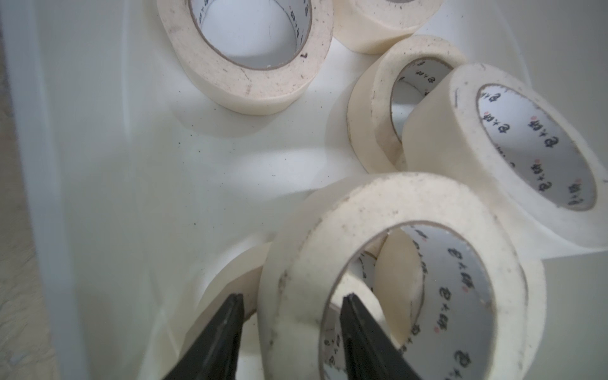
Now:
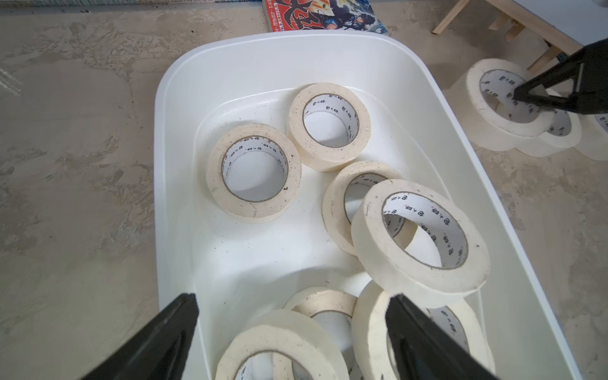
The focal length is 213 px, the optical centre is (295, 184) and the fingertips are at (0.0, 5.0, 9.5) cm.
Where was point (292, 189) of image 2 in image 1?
[315, 58]
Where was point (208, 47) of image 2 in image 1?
out of view
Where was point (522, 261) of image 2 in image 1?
out of view
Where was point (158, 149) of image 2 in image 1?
out of view
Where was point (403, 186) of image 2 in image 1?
[500, 78]
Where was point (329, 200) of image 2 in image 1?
[367, 92]
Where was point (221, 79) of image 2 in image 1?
out of view
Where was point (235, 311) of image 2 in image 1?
[209, 237]
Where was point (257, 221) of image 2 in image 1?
[250, 108]
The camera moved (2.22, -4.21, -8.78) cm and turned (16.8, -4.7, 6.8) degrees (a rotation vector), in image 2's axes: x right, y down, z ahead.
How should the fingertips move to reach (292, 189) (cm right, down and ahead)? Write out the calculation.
Same point in image 1: (315, 58)
Lens distortion: small, but non-square pixels can throw off triangulation
Depth by eye ≈ 24.9 cm
Right of the camera = (x - centre x) · depth / focal length = (292 - 295) · 24.9 / 213 = -0.4 cm
Down from the camera = (y - centre y) · depth / focal length = (189 - 184) · 24.9 / 213 = 0.6 cm
Offset = (right, down, depth) - fingertips = (-0.4, 0.6, 24.9) - (0.0, 5.0, 9.5) = (-0.4, -4.4, 15.4) cm
Is that point where the fingertips would close? no
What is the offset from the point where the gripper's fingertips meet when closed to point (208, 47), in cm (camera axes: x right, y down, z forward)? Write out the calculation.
Same point in image 1: out of view, so can't triangulate
Depth by eye ≈ 23.2 cm
Right of the camera ≈ -9.5 cm
Down from the camera ≈ -14.0 cm
Offset = (right, down, depth) - fingertips = (-9.5, -14.0, 23.2) - (0.0, 5.0, 9.5) = (-9.5, -19.0, 13.7) cm
Is that point where the fingertips would close? no
